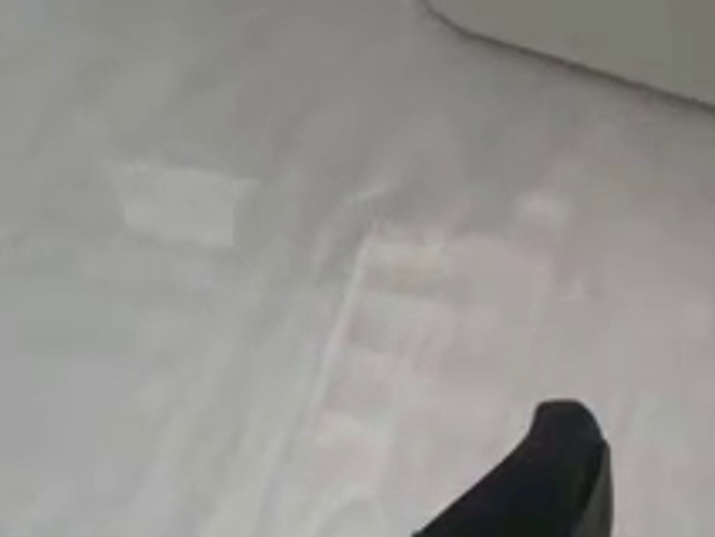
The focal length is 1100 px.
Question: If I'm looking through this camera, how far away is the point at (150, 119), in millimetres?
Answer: 283 millimetres.

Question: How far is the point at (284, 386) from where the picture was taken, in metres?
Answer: 0.245 metres.

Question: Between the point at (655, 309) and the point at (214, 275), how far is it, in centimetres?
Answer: 10.1 centimetres.

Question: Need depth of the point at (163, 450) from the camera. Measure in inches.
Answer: 9.5 inches.

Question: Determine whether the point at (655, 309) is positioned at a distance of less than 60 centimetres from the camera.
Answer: Yep.

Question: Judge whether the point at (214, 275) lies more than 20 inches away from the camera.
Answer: Nope.

